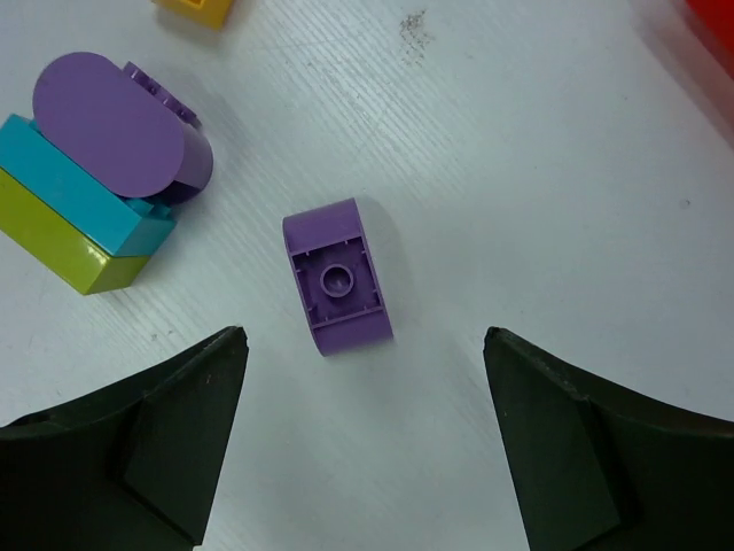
The lone purple brick seen at [338, 292] appears at a camera distance of 7.1 in.
Measured across, the lone purple brick seen at [338, 292] comes to 1.2 in.
The distance separating the white tabletop seen at [551, 172] and the lone purple brick seen at [338, 292] is roughly 4.2 in.
